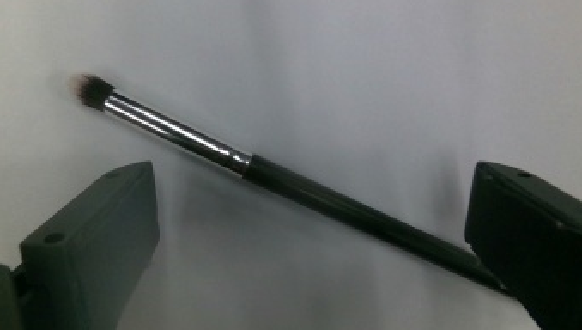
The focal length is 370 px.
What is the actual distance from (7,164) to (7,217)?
1.5cm

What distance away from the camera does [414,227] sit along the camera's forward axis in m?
0.11

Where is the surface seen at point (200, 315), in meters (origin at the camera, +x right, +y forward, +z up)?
(-0.027, 0.111, -0.045)

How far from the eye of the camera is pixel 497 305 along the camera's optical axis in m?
0.12

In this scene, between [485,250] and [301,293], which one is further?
[301,293]

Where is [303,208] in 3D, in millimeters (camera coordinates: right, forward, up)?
(3, 108, -13)

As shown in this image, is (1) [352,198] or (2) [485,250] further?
(1) [352,198]

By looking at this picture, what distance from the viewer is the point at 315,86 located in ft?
0.34

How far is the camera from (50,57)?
0.323 ft

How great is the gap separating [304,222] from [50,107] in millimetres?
78

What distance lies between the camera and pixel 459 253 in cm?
10.9

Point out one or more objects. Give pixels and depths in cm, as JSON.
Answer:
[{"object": "black makeup brush", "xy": [260, 164], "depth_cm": 10.2}]

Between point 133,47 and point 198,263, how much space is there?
64mm

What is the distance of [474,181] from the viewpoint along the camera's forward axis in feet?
0.29

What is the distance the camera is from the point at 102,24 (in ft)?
0.32

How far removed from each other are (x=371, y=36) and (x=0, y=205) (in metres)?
0.12

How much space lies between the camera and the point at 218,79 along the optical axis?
0.335ft
